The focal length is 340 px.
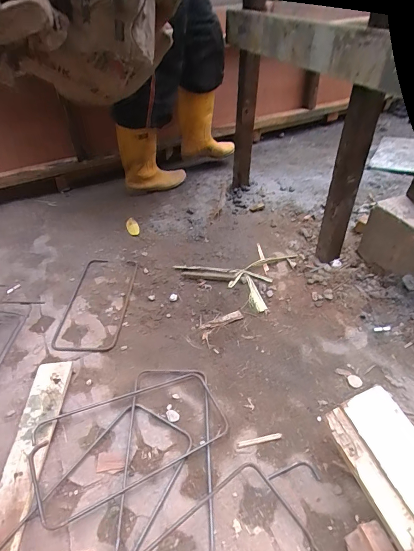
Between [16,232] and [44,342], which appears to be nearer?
[44,342]

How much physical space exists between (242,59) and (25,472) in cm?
117.2

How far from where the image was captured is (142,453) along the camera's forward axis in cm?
66.0

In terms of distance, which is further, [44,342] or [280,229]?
[280,229]

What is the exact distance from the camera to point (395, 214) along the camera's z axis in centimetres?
89.1

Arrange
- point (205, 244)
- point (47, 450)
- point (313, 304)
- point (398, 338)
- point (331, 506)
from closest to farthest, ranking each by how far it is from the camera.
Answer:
point (331, 506)
point (47, 450)
point (398, 338)
point (313, 304)
point (205, 244)

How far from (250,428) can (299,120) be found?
5.024 feet

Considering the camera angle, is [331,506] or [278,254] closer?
[331,506]

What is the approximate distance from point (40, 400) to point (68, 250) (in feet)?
1.865

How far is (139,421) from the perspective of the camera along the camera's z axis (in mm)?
704

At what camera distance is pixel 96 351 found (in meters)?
0.846

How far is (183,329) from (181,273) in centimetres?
21.6

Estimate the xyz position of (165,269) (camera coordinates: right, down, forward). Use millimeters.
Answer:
(-128, -18, 1069)

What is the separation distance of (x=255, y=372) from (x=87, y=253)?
683 mm

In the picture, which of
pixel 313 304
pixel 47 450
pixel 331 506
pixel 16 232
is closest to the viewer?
pixel 331 506

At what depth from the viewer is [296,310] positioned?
0.915 m

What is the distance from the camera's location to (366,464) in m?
0.518

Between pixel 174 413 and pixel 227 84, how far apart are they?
4.016 feet

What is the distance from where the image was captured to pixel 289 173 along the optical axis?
59.06 inches

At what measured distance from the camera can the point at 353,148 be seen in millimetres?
818

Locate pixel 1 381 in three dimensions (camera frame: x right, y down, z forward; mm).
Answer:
(-472, 244, 788)

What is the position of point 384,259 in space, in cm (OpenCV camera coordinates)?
(49.4, -4.5, 95.5)

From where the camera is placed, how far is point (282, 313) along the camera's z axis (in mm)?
905
